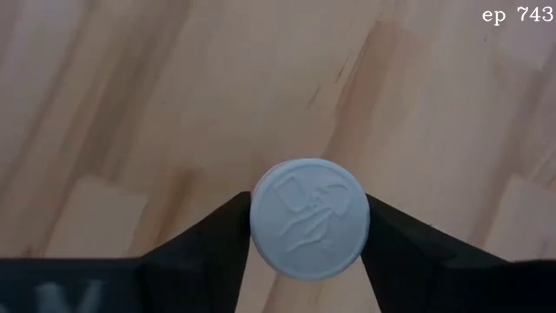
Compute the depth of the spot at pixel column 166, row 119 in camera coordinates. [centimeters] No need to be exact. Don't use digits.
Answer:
seventeen centimetres
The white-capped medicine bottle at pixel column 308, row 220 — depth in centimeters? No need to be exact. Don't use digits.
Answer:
eight centimetres
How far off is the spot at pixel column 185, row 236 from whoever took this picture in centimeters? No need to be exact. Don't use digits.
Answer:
seven centimetres
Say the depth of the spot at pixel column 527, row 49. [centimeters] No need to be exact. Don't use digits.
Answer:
twenty-one centimetres
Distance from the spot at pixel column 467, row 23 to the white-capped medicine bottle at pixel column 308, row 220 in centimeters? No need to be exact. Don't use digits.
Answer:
twenty-one centimetres
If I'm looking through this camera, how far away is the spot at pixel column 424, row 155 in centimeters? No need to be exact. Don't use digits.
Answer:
twenty centimetres
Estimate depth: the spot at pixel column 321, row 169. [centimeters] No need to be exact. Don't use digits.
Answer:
nine centimetres
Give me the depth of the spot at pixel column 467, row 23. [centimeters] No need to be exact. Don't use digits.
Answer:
twenty centimetres
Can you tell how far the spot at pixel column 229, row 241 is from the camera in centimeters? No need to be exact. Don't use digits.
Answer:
seven centimetres
